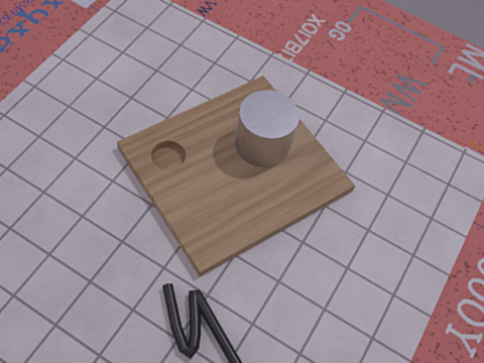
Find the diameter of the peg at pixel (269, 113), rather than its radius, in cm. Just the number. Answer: 4.0
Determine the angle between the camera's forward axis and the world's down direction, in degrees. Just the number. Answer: 31
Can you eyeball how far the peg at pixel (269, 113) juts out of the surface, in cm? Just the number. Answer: 3.6
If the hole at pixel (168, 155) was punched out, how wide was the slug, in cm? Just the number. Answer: 2.4
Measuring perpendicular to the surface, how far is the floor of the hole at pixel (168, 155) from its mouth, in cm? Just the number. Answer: 0.7
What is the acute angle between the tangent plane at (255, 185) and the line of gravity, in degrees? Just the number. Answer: 90
